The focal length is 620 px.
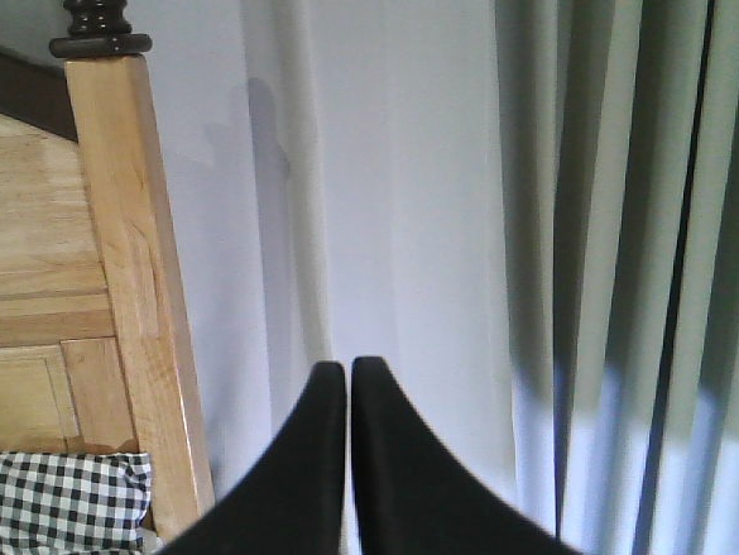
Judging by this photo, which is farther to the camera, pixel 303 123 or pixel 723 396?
pixel 723 396

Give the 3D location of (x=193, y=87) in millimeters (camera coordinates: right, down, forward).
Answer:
(-211, -229, 742)

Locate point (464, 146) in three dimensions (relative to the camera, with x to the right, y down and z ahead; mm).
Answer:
(113, -157, 746)

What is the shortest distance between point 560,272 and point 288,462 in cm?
87.1

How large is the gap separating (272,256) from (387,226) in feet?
0.51

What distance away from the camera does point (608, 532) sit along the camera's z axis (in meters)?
1.07

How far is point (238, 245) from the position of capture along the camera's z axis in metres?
0.81

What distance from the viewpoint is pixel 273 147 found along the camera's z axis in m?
0.76

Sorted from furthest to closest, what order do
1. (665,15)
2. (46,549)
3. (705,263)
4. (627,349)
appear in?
(627,349) > (705,263) > (665,15) > (46,549)

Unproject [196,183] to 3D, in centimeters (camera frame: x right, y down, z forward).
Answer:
(-21.8, -11.8, 78.0)

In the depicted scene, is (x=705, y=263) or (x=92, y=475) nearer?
(x=92, y=475)

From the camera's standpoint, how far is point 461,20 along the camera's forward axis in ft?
2.31

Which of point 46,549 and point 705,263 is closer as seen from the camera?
point 46,549

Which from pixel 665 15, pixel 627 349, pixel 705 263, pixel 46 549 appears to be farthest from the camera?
pixel 627 349

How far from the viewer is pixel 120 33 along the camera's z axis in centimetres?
58.7

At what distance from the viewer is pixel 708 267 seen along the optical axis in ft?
2.88

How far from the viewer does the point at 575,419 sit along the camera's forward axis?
3.146ft

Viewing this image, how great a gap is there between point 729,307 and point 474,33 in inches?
22.52

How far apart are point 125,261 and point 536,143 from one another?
520 millimetres

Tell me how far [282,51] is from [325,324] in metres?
0.32

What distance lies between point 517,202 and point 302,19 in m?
0.37

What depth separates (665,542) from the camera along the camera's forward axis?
3.420 feet

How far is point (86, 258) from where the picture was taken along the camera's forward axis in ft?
2.17
